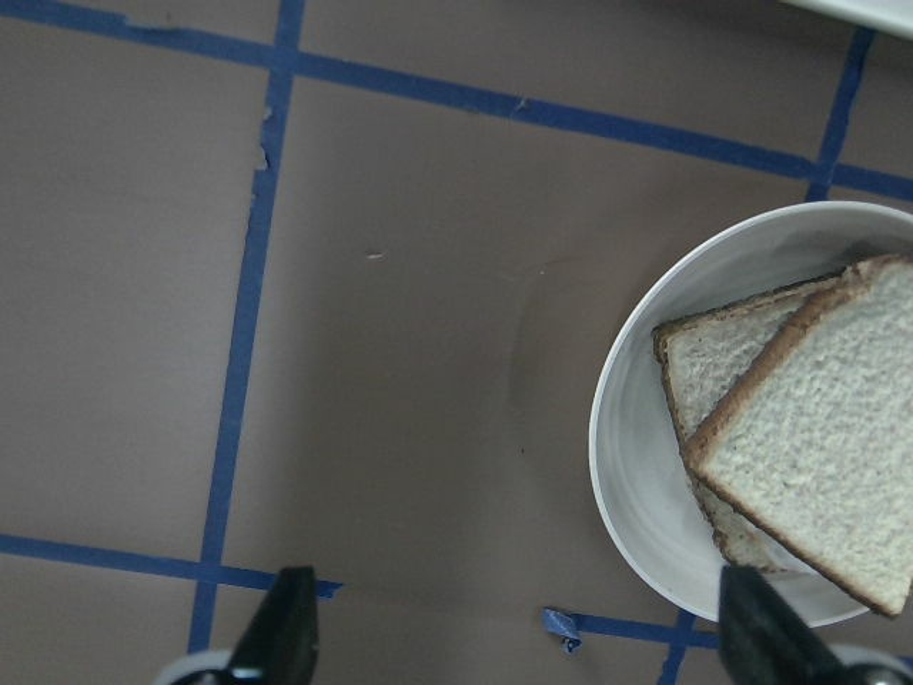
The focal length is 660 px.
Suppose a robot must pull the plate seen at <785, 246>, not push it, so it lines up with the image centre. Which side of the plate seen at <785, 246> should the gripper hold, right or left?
left

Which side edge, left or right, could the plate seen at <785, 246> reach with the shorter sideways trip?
right

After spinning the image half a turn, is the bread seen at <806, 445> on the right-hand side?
no

